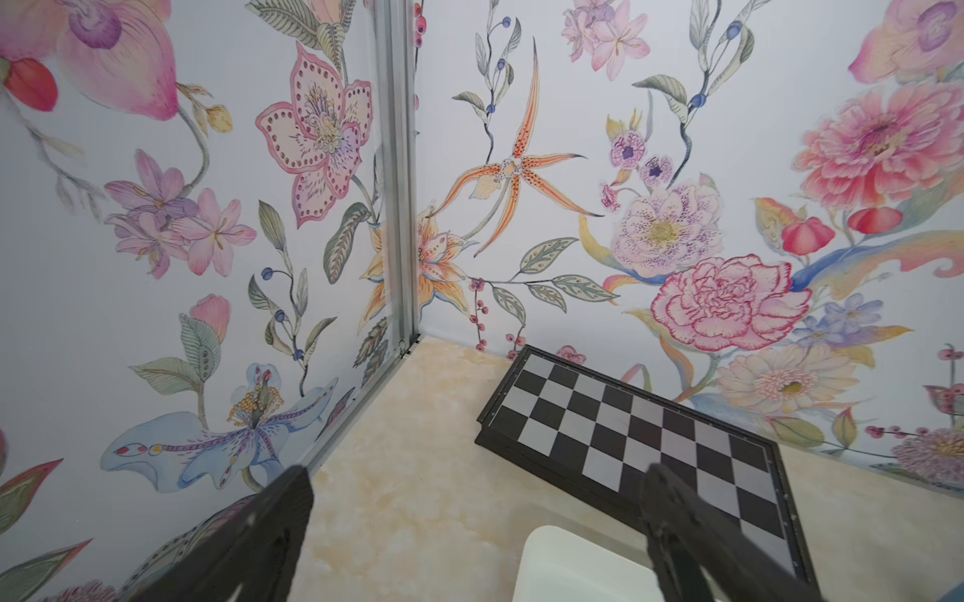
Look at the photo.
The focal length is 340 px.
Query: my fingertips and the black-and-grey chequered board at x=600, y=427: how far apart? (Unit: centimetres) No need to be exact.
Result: 34
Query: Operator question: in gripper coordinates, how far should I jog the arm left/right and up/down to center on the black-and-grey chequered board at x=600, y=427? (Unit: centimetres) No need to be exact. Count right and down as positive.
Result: 14, 22
